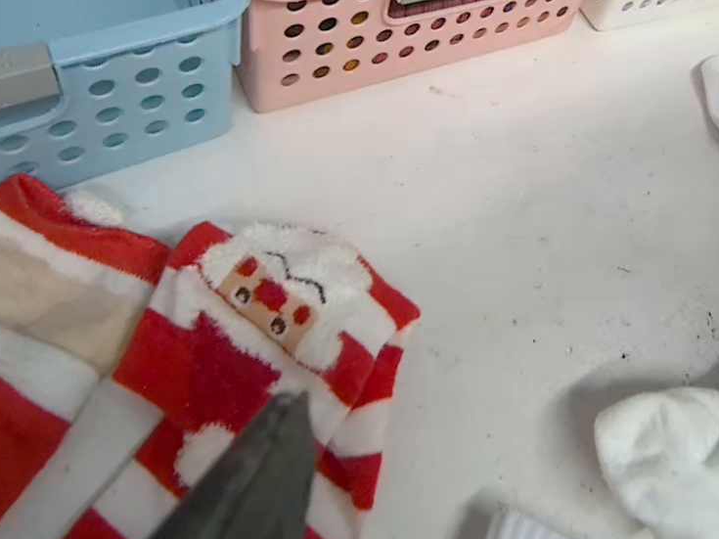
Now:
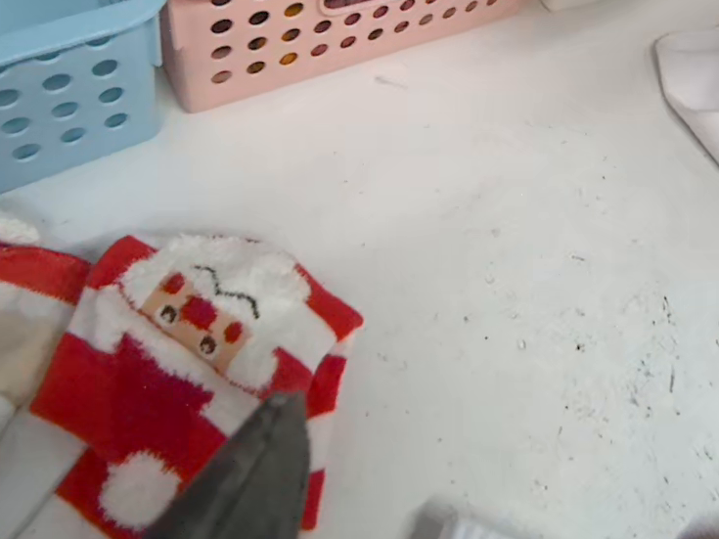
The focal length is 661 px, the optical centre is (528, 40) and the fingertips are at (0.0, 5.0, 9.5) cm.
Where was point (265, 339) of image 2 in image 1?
[331, 323]
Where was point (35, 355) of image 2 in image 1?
[119, 328]
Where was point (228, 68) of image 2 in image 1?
[296, 72]
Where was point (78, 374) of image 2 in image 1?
[158, 347]
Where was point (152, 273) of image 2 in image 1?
[228, 256]
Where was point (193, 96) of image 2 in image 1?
[262, 97]
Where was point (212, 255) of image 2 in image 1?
[282, 243]
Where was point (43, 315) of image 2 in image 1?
[126, 292]
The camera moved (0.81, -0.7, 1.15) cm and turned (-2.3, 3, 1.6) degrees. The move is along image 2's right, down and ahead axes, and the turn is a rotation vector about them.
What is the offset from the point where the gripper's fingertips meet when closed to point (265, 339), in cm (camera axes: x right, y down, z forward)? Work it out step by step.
Same point in image 1: (331, 323)
Lens distortion: small
Corrected for the turn = (331, 323) rotated by (2.3, -3, -1.6) degrees = (304, 302)
Parallax in x = 304 - 265 = 39 px
Pixels from centre = 304 - 528 = -224 px
Depth = (focal length * move right - pixels from centre * move ahead) / parallax = (661 * 0.81 - (-224) * 1.15) / 39 = (535.41 - (-257.6)) / 39 = 793.01 / 39 = 20.3 cm
Right of the camera ≈ -8.1 cm
Down from the camera ≈ 8.6 cm
Offset = (right, down, depth) - fingertips = (-8.1, 8.6, 20.3) - (0.0, 5.0, 9.5) = (-8.1, 3.6, 10.8) cm
Between the fingers? no
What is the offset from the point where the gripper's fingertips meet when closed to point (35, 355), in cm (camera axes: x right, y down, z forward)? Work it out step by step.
Same point in image 1: (119, 328)
Lens distortion: small
Corrected for the turn = (119, 328) rotated by (2.3, -3, -1.6) degrees = (85, 318)
Parallax in x = 85 - 35 = 50 px
Pixels from centre = 85 - 528 = -443 px
Depth = (focal length * move right - pixels from centre * move ahead) / parallax = (661 * 0.81 - (-443) * 1.15) / 50 = (535.41 - (-509.45)) / 50 = 1044.86 / 50 = 20.9 cm
Right of the camera ≈ -15.7 cm
Down from the camera ≈ 9.3 cm
Offset = (right, down, depth) - fingertips = (-15.7, 9.3, 20.9) - (0.0, 5.0, 9.5) = (-15.7, 4.3, 11.4) cm
Between the fingers? no
